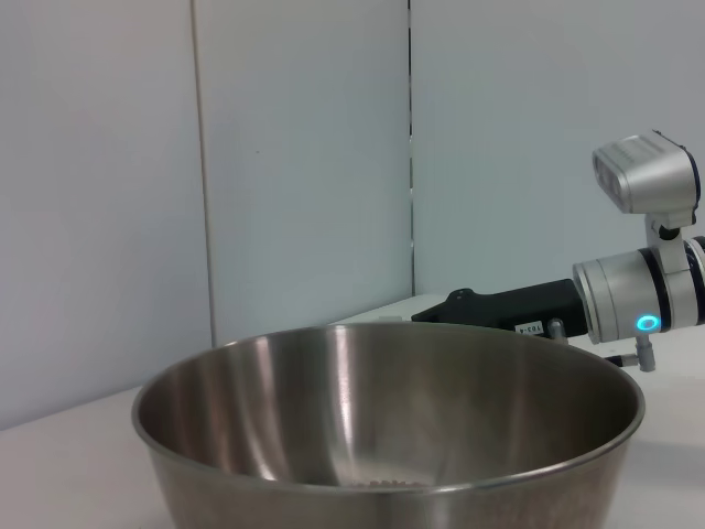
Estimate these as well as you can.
### Depth-wise, which is further back, the spot at pixel (443, 409) or the spot at pixel (376, 209)?
The farther one is the spot at pixel (376, 209).

### Depth-wise, which is further back, the spot at pixel (582, 147) or the spot at pixel (673, 496)?
The farther one is the spot at pixel (582, 147).

### Depth-wise, which is further back, the spot at pixel (269, 201) or the spot at pixel (93, 484)?
The farther one is the spot at pixel (269, 201).

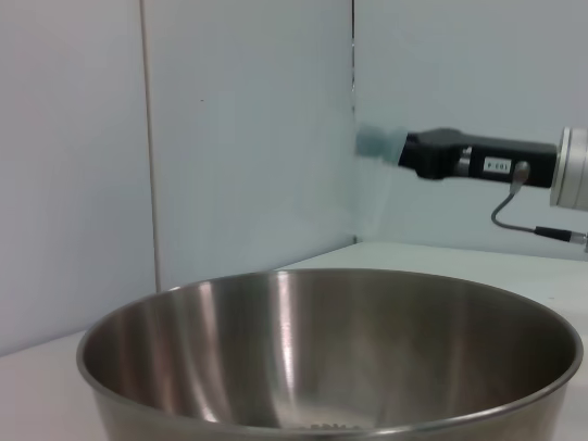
### Depth-wise, which is further back, the spot at pixel (512, 111) or the spot at pixel (109, 171)?
The farther one is the spot at pixel (512, 111).

### Depth-wise, which is further back, the spot at pixel (138, 398) or the spot at pixel (437, 26)?
The farther one is the spot at pixel (437, 26).

### Depth-wise, which is further back, the spot at pixel (436, 97) or the spot at pixel (190, 155)?
The farther one is the spot at pixel (436, 97).

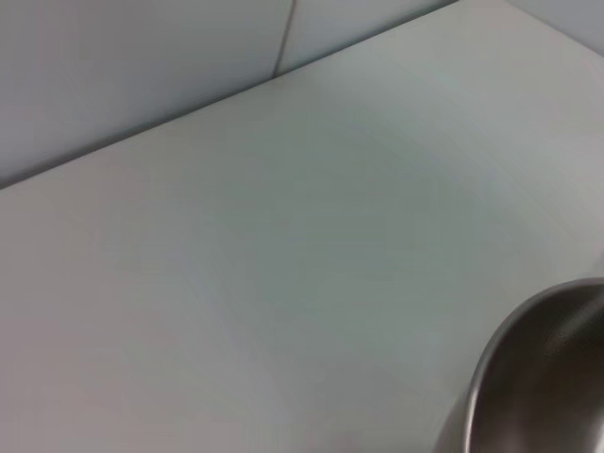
### Depth-wise, which is further back, the spot at pixel (137, 302) or the spot at pixel (536, 143)?
The farther one is the spot at pixel (536, 143).

### Depth-wise, which is further back, the spot at pixel (528, 218) or the spot at pixel (65, 147)?
The farther one is the spot at pixel (528, 218).

### Depth-wise, which is further back, the spot at pixel (244, 263) or the spot at pixel (180, 343)?
The farther one is the spot at pixel (244, 263).

